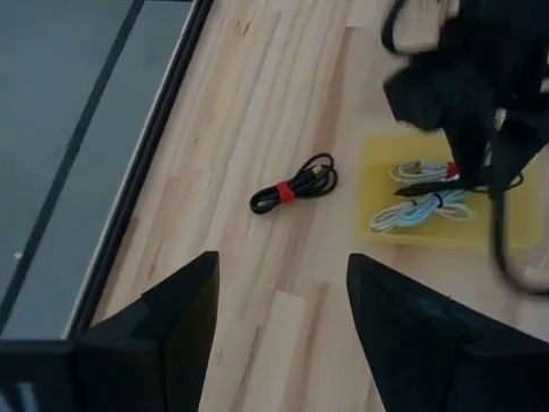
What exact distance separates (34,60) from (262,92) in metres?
2.02

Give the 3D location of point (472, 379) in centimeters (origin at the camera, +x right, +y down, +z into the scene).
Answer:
(3.0, 2.7, 5.8)

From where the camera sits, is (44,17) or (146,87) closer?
(146,87)

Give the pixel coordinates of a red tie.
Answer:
(285, 191)

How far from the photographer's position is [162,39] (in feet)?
6.05

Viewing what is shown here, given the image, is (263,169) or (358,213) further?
(263,169)

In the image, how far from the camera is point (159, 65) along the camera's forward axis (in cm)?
180.0

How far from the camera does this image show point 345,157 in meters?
0.53

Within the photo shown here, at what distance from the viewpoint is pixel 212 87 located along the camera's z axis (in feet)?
2.01

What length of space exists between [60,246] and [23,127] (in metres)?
0.73

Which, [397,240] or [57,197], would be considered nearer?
[397,240]

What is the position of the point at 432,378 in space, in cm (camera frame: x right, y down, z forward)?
(2.8, 3.1, 6.7)

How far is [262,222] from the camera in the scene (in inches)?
20.66

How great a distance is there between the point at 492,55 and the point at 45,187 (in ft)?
6.33

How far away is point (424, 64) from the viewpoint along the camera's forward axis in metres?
0.28

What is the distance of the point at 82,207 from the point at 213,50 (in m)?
1.30

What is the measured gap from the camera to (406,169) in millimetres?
501

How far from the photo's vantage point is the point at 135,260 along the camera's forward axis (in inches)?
21.46
